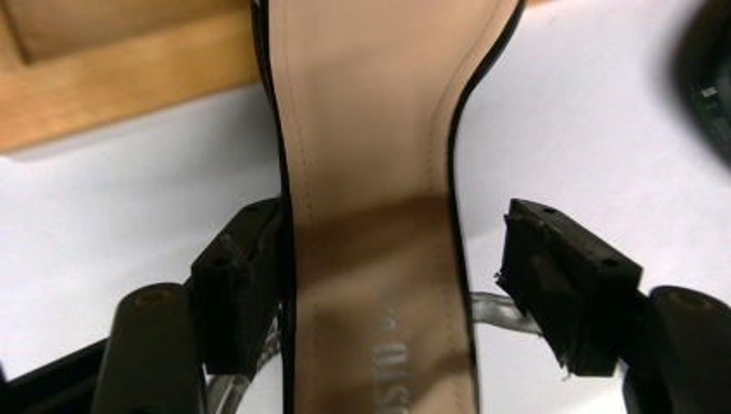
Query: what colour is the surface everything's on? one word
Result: White
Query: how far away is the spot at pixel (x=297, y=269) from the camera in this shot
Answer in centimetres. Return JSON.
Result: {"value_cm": 9.1}
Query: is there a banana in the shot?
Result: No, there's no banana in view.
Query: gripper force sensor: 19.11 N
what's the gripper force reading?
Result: The gripper force sensor reads 19.11 N.
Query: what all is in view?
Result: A tan insole with black edges, the black gripper jaws, part of a wooden object and a blurry dark object at the right.
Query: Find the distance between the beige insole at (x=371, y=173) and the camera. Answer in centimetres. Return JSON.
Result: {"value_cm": 9.6}
